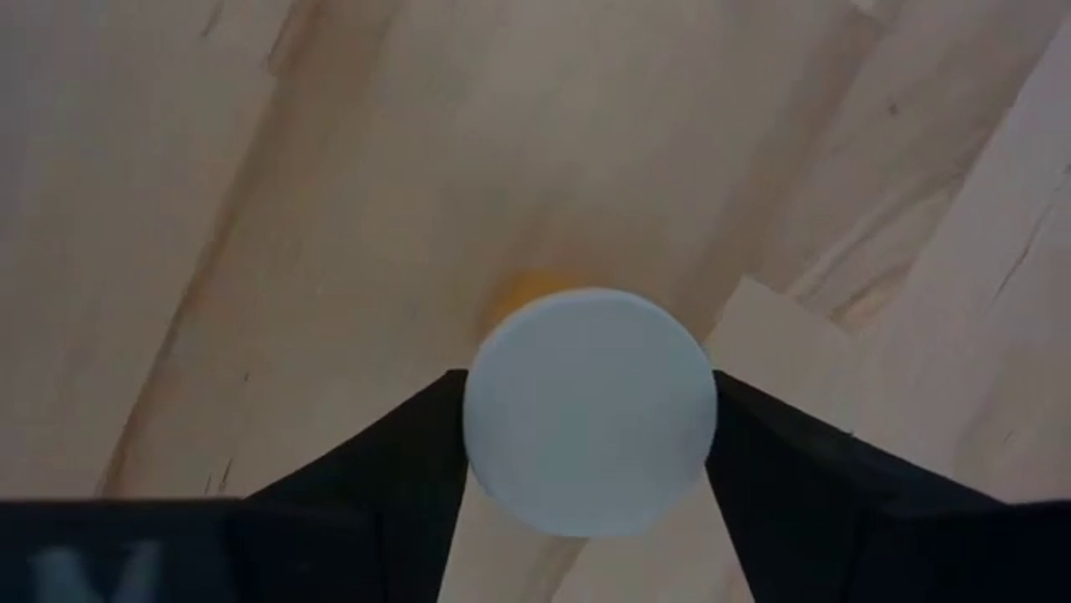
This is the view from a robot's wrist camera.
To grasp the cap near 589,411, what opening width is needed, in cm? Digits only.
4.3
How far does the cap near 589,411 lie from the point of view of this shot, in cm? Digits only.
9.2
